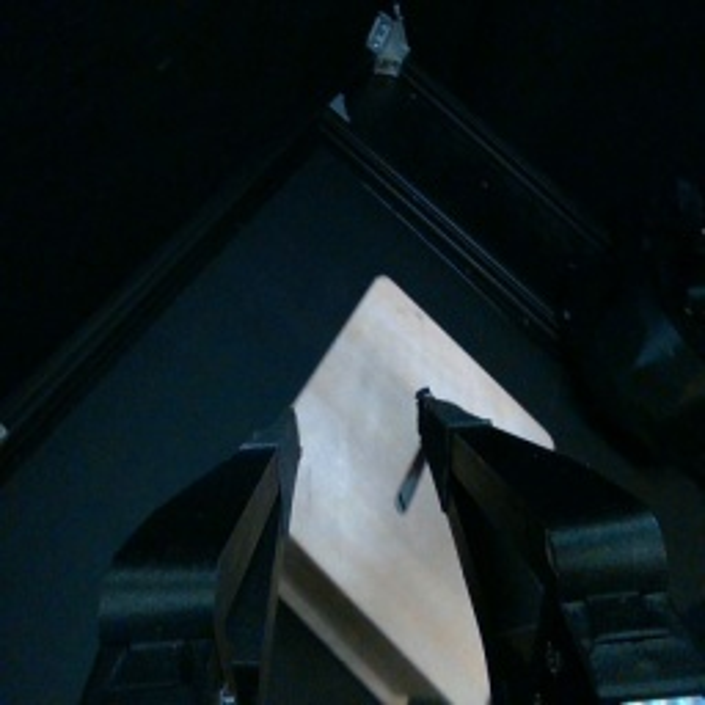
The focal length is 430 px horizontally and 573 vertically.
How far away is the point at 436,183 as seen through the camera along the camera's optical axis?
0.543 metres

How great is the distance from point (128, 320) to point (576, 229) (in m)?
0.554

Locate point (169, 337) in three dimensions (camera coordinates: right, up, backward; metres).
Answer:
(-0.159, 0.012, -0.372)

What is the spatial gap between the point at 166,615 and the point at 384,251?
0.435 metres

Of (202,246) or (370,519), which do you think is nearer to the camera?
(370,519)

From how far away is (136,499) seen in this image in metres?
0.317

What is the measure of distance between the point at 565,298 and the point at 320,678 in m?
0.401

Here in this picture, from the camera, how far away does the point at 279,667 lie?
0.301 meters

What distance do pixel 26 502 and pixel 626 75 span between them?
648mm

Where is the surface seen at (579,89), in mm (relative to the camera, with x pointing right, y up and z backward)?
(272, 241, -514)

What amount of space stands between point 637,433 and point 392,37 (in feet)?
1.534

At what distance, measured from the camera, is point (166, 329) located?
373 millimetres

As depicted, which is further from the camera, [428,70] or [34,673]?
[428,70]

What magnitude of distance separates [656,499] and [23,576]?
0.580 meters

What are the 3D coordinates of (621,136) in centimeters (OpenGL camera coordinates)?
(32.3, 19.9, -51.6)

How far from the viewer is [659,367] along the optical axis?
1.395 ft

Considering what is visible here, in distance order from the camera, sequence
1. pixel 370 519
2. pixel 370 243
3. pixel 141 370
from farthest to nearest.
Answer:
pixel 370 243
pixel 141 370
pixel 370 519

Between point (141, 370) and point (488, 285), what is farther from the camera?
point (488, 285)

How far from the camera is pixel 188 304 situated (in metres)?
0.387

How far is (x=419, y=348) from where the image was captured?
30.9 cm

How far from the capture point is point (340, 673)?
0.309m

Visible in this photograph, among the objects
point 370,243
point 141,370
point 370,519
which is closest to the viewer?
point 370,519

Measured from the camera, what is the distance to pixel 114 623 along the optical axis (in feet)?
0.224
